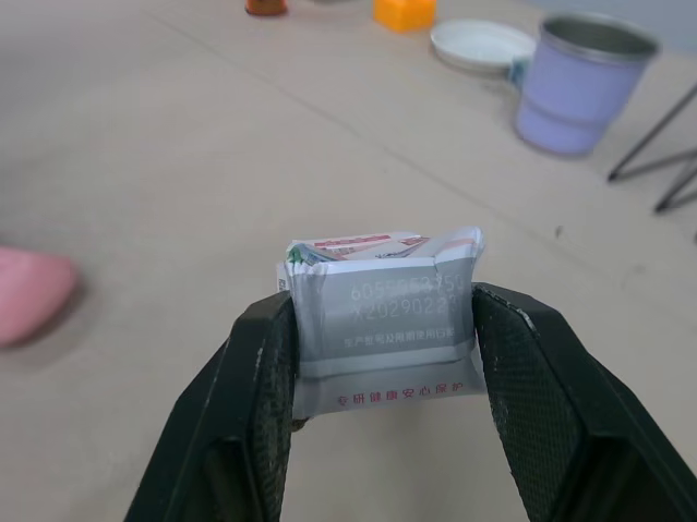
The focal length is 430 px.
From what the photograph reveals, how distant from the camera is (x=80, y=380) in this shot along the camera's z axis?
17.4cm

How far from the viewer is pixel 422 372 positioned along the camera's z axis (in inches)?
3.73

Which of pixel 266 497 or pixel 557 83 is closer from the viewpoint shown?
pixel 266 497

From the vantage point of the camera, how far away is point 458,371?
0.10 meters

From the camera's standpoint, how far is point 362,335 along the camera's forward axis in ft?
0.30

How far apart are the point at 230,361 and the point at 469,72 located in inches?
16.48

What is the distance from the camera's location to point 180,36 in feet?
1.40

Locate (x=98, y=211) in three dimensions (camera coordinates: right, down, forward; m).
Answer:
(-0.144, -0.028, 0.245)

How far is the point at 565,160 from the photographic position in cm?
31.0

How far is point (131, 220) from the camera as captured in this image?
0.24 metres

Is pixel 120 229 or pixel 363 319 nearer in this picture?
pixel 363 319

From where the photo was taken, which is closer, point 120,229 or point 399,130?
point 120,229

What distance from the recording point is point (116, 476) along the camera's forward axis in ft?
0.49

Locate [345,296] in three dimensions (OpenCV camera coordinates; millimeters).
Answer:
(-1, 8, 91)

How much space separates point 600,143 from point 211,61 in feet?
1.12

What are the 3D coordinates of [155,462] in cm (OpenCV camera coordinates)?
(-2.7, 2.8, 5.9)

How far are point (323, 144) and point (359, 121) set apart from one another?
44 mm

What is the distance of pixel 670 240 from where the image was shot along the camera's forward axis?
0.830 ft

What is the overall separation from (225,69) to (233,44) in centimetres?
5.9

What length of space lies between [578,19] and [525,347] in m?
0.31

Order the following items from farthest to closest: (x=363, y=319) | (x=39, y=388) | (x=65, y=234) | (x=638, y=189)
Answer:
(x=638, y=189) > (x=65, y=234) > (x=39, y=388) > (x=363, y=319)

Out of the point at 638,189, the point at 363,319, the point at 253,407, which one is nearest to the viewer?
the point at 253,407

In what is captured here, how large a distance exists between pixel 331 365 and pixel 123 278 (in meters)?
0.16
